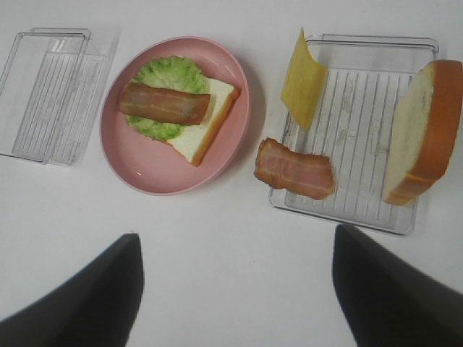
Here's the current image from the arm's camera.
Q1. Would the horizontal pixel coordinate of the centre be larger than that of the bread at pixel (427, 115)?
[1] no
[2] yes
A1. [1] no

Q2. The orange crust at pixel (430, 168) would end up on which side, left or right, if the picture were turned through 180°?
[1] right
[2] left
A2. [2] left

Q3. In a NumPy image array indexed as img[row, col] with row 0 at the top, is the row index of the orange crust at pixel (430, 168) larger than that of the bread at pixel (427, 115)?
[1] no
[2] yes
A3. [2] yes

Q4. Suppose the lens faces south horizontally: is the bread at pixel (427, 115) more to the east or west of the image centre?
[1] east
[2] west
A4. [2] west

